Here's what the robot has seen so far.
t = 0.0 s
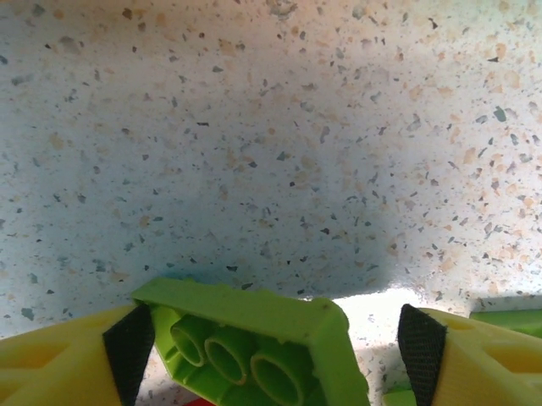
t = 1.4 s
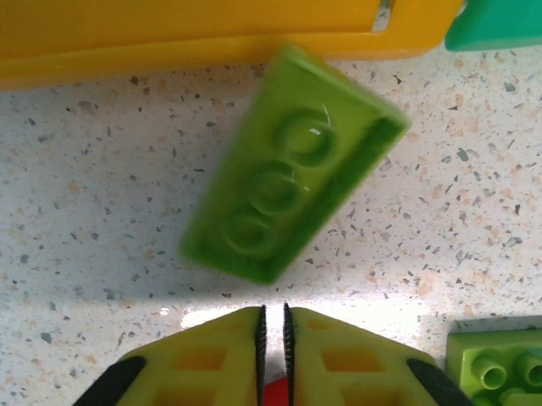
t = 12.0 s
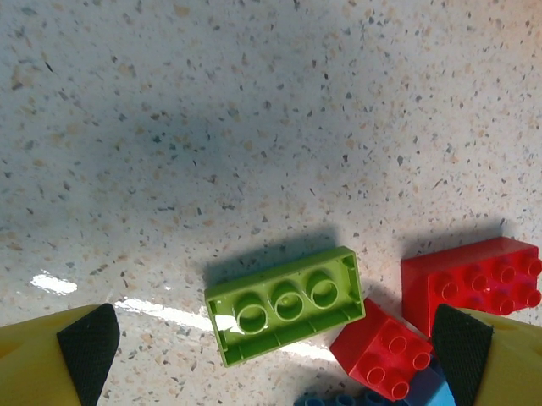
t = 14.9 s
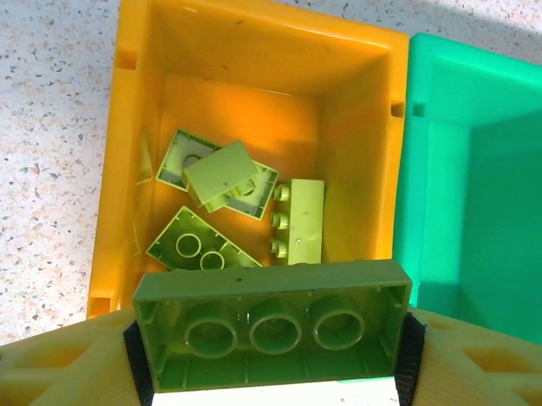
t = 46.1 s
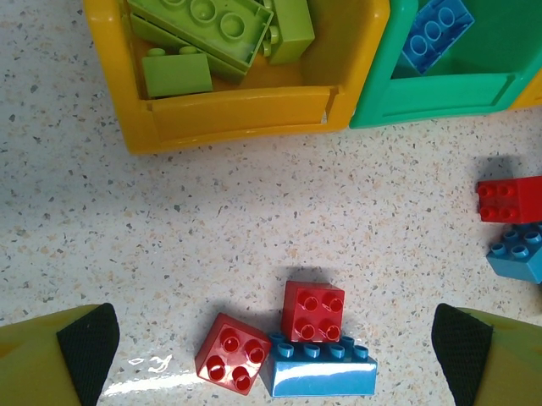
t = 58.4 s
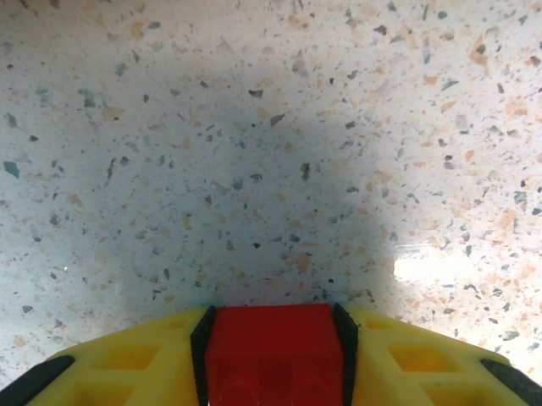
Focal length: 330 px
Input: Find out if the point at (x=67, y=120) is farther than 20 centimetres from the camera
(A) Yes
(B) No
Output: (B) No
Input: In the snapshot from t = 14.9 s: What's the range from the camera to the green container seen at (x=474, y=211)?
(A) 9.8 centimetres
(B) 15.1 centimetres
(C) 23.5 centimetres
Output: (C) 23.5 centimetres
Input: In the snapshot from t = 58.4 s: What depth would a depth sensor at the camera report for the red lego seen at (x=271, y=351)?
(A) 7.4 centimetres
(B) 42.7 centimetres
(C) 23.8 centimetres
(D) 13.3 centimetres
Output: (A) 7.4 centimetres
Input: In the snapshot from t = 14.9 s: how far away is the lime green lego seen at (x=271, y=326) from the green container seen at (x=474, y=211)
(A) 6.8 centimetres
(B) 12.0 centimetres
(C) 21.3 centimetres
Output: (C) 21.3 centimetres
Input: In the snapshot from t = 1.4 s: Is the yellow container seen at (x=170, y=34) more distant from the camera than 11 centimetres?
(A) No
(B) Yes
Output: (A) No
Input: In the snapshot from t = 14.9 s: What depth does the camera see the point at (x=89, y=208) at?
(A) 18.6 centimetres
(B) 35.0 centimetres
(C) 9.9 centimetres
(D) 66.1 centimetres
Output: (A) 18.6 centimetres
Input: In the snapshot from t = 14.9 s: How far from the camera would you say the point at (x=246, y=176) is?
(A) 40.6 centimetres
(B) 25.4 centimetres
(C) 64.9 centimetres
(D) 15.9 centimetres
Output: (D) 15.9 centimetres
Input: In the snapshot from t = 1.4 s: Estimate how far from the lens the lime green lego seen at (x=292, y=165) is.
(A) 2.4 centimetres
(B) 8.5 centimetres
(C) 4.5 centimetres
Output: (B) 8.5 centimetres
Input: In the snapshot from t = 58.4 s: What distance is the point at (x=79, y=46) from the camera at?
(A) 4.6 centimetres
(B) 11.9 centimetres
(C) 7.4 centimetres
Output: (C) 7.4 centimetres
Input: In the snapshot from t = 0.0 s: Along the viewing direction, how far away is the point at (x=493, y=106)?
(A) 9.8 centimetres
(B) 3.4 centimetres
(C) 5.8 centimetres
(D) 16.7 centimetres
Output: (A) 9.8 centimetres
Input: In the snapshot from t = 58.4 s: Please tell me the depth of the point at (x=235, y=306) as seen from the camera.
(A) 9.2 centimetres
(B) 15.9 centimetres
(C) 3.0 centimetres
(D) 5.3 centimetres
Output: (A) 9.2 centimetres
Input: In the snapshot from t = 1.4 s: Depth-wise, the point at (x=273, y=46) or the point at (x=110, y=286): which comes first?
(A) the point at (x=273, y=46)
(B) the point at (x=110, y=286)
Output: (A) the point at (x=273, y=46)
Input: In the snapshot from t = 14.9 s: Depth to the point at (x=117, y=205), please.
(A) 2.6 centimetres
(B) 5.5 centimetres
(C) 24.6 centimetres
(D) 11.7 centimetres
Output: (D) 11.7 centimetres
